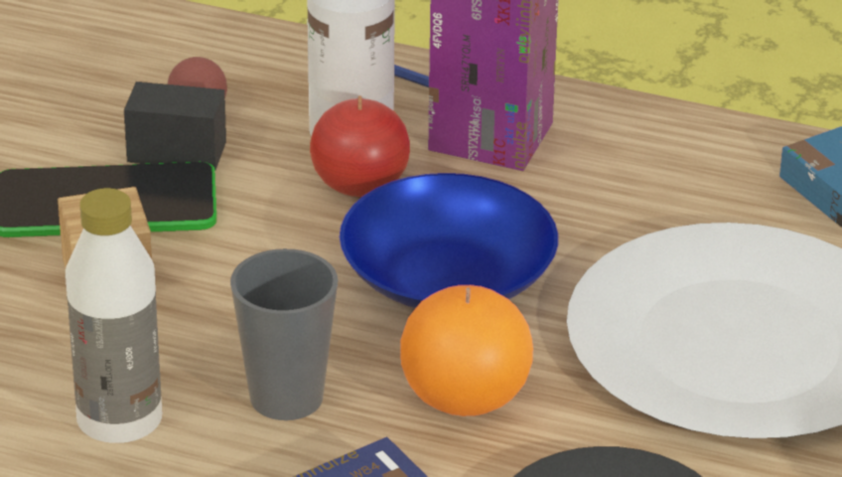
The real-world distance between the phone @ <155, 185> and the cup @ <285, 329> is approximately 1 ft.
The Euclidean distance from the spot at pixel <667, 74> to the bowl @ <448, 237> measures 5 ft.
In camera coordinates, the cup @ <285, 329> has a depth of 6 ft.
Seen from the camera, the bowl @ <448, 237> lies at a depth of 6 ft.
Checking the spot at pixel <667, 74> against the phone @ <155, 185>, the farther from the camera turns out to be the spot at pixel <667, 74>.
